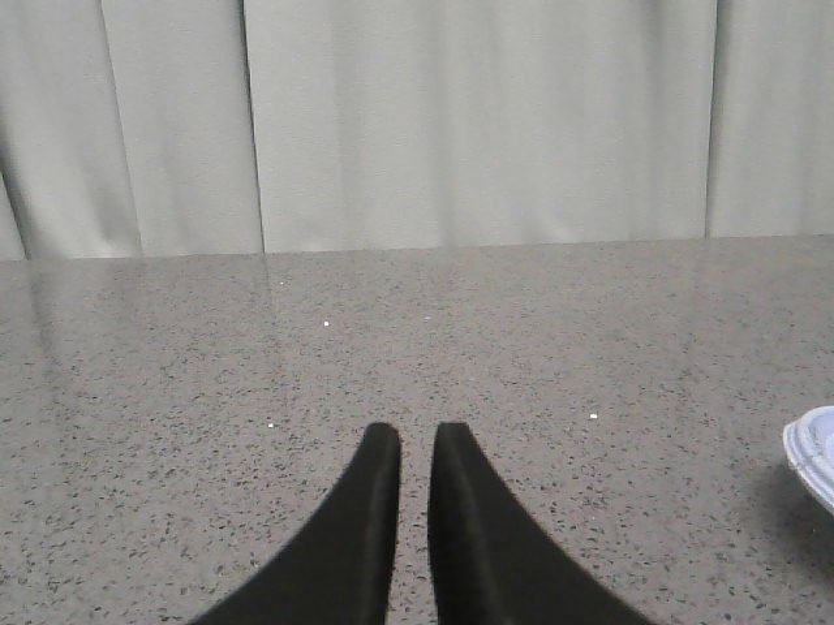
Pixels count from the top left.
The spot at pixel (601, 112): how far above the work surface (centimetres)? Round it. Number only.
13
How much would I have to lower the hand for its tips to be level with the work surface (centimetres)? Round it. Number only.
11
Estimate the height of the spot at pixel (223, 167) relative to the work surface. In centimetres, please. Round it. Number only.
9
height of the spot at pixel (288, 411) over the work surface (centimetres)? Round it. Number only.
0
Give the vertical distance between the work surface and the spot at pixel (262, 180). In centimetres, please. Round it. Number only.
7
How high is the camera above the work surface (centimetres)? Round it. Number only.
17
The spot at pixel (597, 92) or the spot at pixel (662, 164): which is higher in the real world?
spot at pixel (597, 92)
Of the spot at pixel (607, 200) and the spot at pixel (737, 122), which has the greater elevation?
spot at pixel (737, 122)
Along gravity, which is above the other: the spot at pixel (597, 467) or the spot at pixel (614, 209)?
spot at pixel (614, 209)
